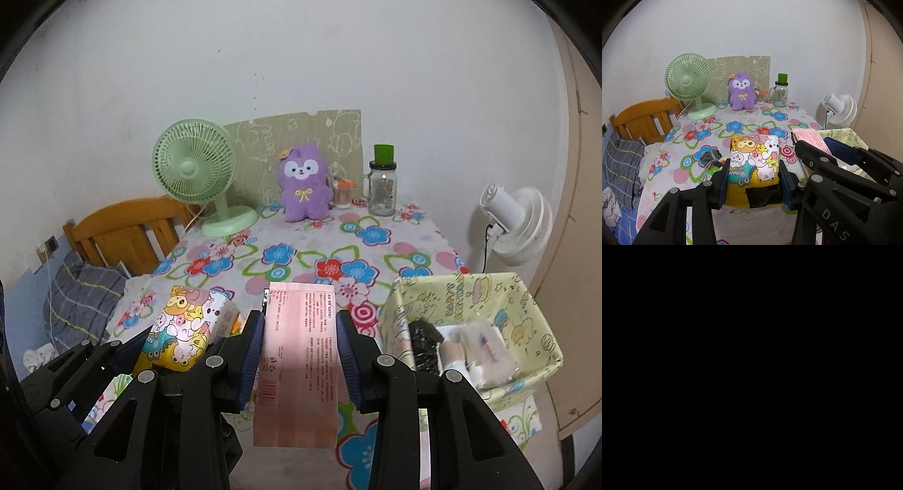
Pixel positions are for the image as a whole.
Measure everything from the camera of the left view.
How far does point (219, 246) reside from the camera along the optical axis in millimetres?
571

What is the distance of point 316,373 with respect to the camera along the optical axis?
0.337 ft

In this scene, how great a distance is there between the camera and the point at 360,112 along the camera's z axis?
0.565 m

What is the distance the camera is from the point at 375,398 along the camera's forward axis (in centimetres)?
6.4

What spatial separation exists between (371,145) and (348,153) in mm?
78

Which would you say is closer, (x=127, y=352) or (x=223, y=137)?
(x=127, y=352)

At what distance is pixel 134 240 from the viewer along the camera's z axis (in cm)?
83.0

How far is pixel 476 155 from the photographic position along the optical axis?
0.573 m

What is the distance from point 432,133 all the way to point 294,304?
2.432 ft

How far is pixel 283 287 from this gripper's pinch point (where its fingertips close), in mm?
24

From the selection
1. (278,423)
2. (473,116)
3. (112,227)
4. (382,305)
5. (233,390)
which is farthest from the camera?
(112,227)

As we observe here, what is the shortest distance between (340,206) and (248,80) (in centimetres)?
48.0

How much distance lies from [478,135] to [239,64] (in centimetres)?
80.9

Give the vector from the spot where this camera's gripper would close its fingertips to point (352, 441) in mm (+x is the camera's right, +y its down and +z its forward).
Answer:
(57, 162, 60)

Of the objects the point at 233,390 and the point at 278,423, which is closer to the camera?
the point at 233,390

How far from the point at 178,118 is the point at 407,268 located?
31.06 inches

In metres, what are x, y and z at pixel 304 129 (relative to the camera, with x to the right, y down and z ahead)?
(0.016, -0.379, 0.612)

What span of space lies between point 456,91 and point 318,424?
87.0cm

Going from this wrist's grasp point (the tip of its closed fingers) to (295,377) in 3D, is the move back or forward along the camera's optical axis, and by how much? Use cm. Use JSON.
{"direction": "back", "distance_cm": 2.8}

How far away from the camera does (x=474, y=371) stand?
19.3 cm

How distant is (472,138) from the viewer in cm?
54.4

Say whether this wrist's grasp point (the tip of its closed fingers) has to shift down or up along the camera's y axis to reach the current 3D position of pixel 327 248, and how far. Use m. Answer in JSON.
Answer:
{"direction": "up", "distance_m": 0.057}

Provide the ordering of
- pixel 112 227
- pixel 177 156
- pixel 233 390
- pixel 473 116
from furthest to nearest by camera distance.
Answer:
pixel 112 227 → pixel 473 116 → pixel 177 156 → pixel 233 390

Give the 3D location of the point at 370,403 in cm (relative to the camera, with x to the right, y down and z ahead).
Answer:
(2.4, 4.9, 6.5)

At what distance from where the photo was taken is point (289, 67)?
1.637 ft

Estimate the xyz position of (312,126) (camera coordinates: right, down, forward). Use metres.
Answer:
(0.039, -0.387, 0.605)

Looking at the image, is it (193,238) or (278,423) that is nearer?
(278,423)
